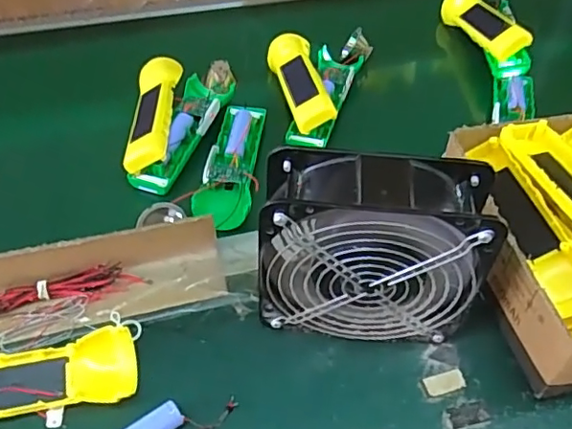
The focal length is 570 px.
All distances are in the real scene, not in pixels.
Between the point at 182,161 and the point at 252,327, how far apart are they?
0.201m

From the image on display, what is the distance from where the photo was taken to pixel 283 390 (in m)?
0.419

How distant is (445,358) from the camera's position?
0.438 m

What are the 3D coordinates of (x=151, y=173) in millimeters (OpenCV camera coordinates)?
(-130, -40, 557)

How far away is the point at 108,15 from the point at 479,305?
0.622m

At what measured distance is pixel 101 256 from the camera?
45.9 cm

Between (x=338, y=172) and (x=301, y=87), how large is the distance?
10.41 inches

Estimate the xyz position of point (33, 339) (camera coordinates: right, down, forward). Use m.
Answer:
(-0.193, 0.096, 0.437)

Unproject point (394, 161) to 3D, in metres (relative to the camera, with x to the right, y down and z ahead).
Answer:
(0.069, -0.034, 0.365)

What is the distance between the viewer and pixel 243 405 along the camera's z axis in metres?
0.410

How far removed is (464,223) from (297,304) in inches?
5.33

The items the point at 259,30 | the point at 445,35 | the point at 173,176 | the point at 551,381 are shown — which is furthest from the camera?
the point at 259,30

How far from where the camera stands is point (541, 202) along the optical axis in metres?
0.451

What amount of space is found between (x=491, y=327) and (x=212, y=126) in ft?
1.109

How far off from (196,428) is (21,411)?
0.120m

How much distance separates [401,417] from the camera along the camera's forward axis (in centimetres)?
40.9

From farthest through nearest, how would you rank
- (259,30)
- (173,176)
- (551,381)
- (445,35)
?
(259,30) → (445,35) → (173,176) → (551,381)

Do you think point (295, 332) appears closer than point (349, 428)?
No

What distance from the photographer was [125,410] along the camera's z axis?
0.402 meters

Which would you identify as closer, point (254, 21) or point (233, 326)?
point (233, 326)

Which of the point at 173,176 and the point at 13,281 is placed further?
the point at 173,176

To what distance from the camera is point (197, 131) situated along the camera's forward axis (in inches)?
23.23

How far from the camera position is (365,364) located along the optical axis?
43.6 cm
